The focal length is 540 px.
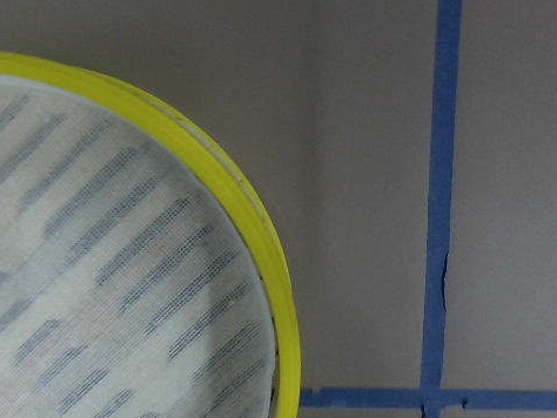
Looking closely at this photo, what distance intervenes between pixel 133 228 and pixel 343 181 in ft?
0.300

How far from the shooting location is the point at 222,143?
0.772ft

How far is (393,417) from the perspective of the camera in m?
0.252

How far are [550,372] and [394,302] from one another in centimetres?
8.1

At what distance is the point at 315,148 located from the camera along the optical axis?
9.29 inches

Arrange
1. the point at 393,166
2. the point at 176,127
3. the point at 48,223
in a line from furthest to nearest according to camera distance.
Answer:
the point at 393,166
the point at 48,223
the point at 176,127

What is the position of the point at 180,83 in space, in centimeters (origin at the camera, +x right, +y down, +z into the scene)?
(-4.2, -5.3, 23.2)

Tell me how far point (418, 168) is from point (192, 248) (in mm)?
103

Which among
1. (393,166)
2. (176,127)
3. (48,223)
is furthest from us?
(393,166)

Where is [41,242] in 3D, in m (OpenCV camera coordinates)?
(-0.096, 0.014, 0.217)

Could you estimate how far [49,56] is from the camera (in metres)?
0.230

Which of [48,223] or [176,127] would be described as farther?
[48,223]

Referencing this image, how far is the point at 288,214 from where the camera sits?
23.9 centimetres

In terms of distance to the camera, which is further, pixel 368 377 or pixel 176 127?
pixel 368 377

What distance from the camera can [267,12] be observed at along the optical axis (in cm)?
22.9

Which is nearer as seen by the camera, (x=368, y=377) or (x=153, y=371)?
(x=153, y=371)

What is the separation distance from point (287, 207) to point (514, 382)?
13.4cm

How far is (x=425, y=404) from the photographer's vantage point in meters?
0.251

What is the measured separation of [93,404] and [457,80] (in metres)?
0.206

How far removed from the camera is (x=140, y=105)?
17.7 cm

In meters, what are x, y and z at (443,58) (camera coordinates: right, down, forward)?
(0.069, -0.063, 0.233)

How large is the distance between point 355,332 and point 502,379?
72 mm

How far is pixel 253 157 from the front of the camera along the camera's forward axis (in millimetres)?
236
